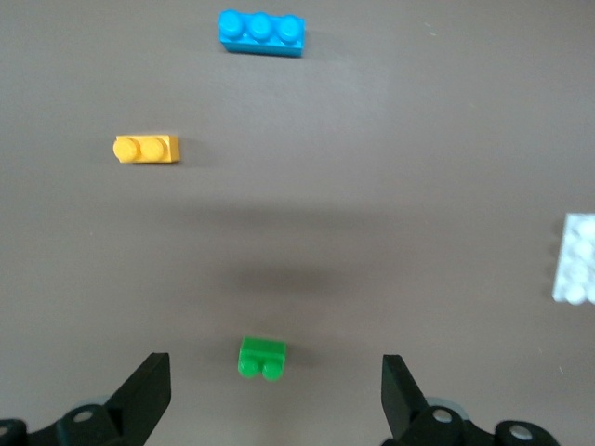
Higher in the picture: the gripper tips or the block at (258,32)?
the block at (258,32)
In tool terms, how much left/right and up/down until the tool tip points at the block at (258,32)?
1.4 in to the left / 9.9 in up
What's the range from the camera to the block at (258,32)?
15.3 in
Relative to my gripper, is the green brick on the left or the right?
left
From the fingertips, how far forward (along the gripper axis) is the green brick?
12.8 in
